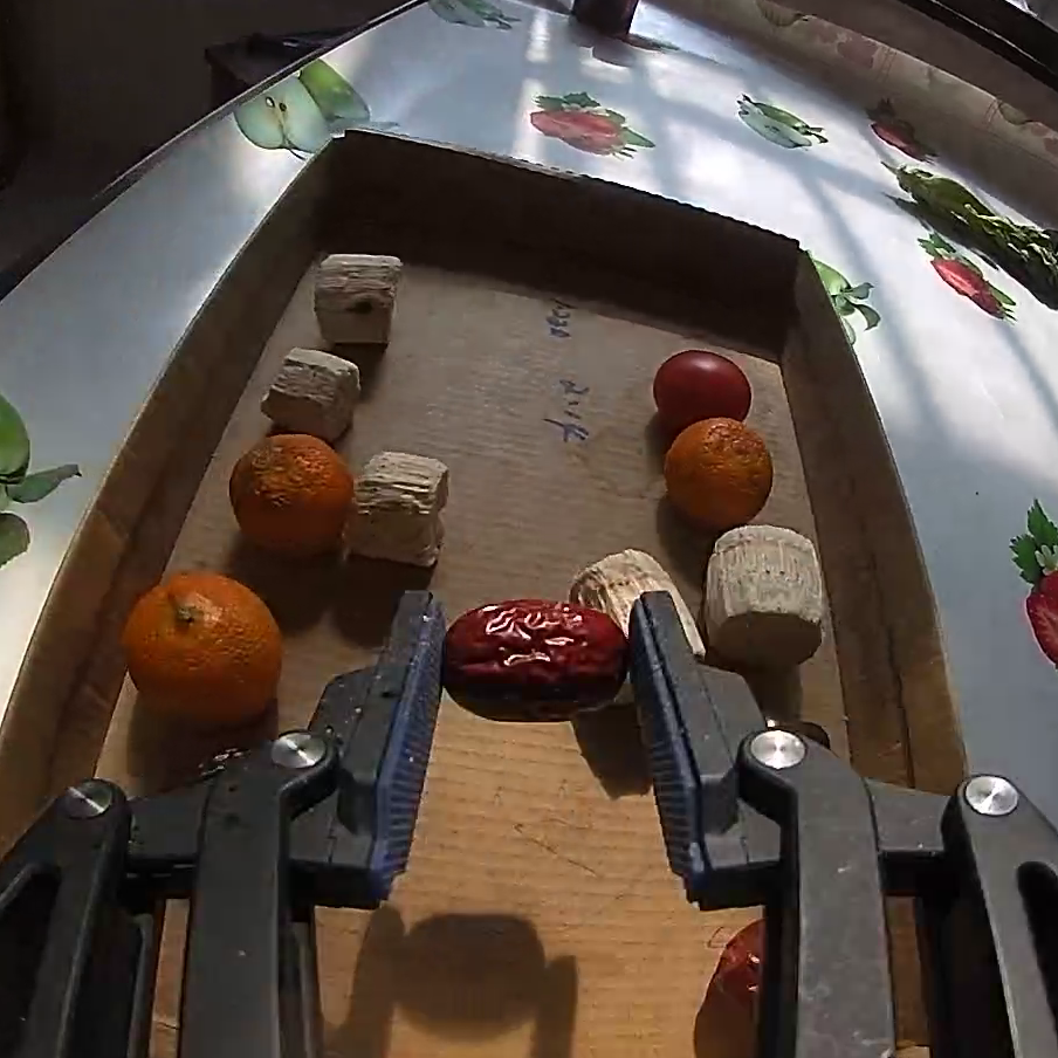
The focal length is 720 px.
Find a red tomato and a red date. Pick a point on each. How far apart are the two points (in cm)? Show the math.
Red tomato: at (693, 387), depth ≈ 22.4 cm
Red date: at (512, 657), depth ≈ 11.0 cm
Offset across the image ≈ 7.2 cm
Depth offset = 22.4 - 11.0 = 11.4 cm
Distance = √(offset across the image² + depth offset²) = √(7.2² + 11.4²) = 13.5 cm
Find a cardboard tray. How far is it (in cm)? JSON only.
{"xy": [524, 989], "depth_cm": 11.8}
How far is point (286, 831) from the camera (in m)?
0.07
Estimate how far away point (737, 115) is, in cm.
48.7
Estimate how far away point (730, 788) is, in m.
0.08
